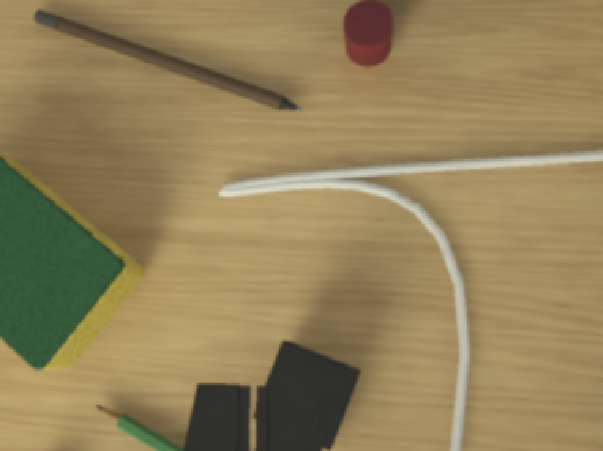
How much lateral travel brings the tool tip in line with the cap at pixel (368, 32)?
right: 4.8 centimetres

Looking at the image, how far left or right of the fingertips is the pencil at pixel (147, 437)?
left: 4.7 centimetres

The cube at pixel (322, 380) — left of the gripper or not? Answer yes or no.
no

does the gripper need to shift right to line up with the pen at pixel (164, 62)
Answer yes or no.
no

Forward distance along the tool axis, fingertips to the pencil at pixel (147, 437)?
approximately 12.3 centimetres

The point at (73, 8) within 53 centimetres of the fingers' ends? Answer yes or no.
yes

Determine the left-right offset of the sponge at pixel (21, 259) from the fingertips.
left: 10.2 centimetres

